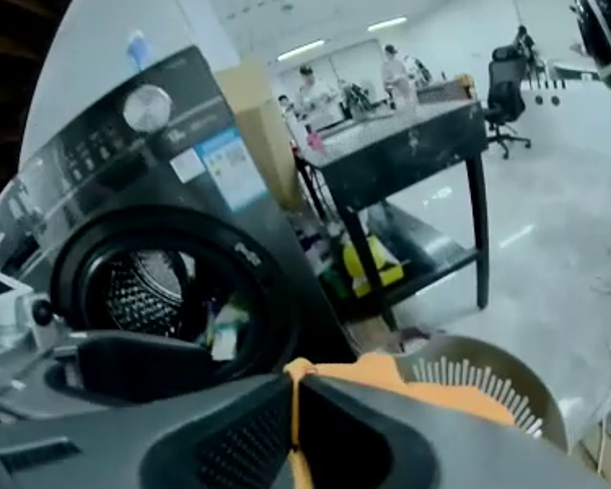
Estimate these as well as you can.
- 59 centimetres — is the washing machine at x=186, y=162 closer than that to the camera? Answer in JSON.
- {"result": true}
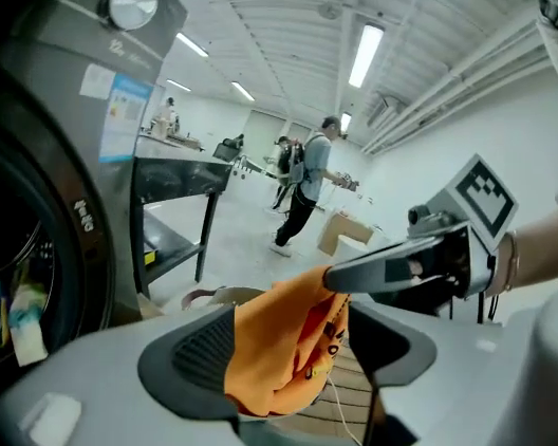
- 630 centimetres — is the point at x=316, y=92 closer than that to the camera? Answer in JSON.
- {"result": true}
